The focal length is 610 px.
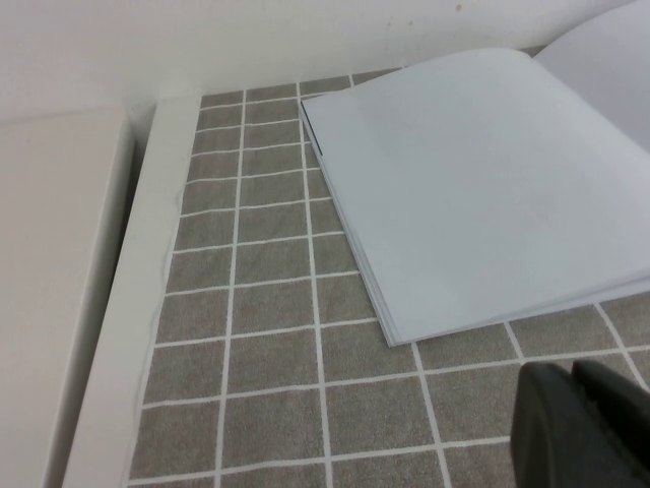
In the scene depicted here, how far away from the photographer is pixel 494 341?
31.5 cm

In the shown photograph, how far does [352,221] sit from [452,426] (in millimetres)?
163

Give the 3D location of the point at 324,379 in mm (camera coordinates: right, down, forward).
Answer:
(2, 64, 309)

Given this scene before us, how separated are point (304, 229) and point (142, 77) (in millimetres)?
256

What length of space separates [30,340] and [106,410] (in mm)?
80

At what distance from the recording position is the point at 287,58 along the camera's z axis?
55.6 cm

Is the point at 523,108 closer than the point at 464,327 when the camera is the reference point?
No

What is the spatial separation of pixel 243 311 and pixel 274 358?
0.136 feet

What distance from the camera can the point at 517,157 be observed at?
424mm

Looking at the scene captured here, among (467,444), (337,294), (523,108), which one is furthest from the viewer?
(523,108)

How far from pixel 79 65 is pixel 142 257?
0.784 feet

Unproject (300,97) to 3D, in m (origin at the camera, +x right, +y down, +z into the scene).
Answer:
(-0.019, -0.139, 0.550)

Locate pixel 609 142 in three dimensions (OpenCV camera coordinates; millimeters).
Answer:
(199, -75, 426)

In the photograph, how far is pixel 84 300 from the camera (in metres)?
0.379

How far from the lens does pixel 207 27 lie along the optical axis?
0.529m

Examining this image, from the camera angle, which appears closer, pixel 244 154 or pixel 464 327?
pixel 464 327

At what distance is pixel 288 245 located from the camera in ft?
1.288

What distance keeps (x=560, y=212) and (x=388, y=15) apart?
25.9cm

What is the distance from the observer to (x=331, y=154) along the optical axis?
46.8cm

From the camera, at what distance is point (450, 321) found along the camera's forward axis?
1.069 feet

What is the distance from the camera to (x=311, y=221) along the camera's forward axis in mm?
410

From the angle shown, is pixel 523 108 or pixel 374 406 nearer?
pixel 374 406

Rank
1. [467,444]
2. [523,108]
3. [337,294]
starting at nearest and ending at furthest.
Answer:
[467,444]
[337,294]
[523,108]
